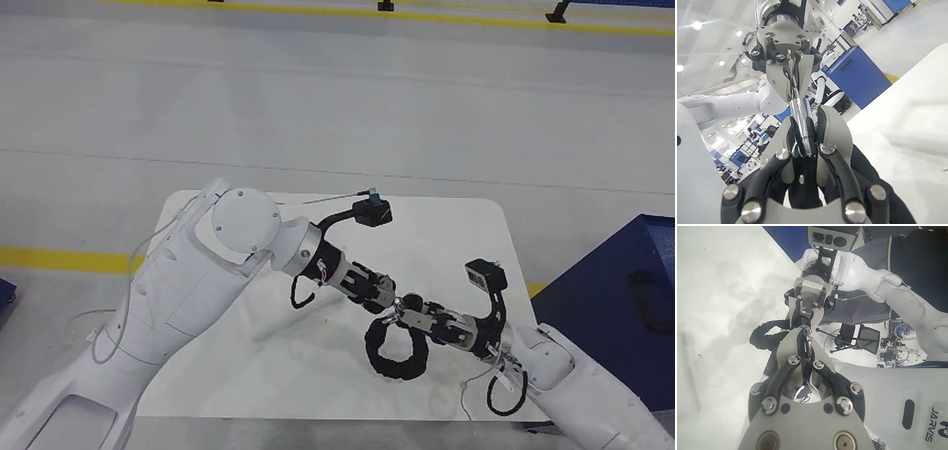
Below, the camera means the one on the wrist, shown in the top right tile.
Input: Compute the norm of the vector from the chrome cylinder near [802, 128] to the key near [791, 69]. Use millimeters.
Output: It comes to 74 millimeters.
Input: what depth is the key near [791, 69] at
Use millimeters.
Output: Roughly 151 millimeters from the viewpoint.
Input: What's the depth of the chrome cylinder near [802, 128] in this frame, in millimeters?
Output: Looks like 106 millimeters.
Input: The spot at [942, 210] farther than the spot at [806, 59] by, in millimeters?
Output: Roughly 73 millimeters farther from the camera.
